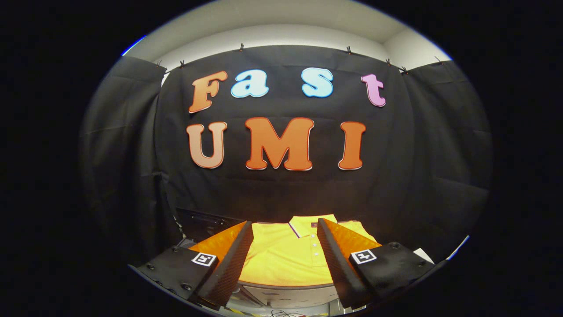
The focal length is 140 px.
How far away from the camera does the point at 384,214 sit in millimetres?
802

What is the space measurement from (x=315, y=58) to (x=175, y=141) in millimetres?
1182

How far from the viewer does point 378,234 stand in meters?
0.833

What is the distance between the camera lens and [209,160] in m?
0.804

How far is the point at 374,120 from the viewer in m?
0.727

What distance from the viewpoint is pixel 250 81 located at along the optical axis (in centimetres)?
72.0

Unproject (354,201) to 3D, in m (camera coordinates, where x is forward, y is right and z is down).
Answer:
(0.797, 0.444, 0.301)

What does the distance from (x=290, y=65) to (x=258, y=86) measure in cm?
27.0

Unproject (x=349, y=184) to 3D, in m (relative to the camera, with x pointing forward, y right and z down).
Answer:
(0.783, 0.382, 0.166)

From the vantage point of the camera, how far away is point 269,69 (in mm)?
706

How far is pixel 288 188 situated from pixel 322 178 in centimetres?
20.5

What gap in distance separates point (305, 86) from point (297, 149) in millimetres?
435

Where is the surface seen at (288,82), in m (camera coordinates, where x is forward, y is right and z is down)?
(0.716, 0.019, -0.527)

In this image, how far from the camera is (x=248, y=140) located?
768 millimetres

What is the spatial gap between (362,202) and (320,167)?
0.413 m

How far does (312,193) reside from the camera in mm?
804

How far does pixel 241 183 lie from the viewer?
0.819m

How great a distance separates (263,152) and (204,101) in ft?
1.874
